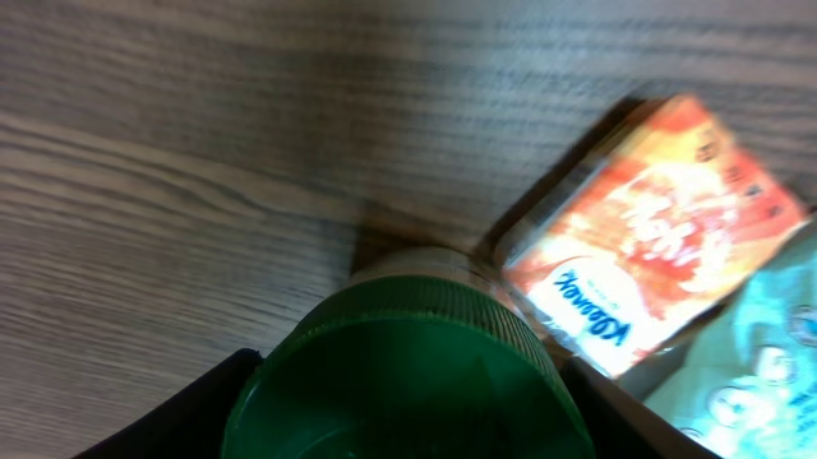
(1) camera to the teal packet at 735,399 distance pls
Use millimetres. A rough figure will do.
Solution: 131 mm
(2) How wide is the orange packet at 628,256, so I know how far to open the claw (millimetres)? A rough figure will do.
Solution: 75 mm
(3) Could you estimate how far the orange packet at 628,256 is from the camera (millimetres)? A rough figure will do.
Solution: 124 mm
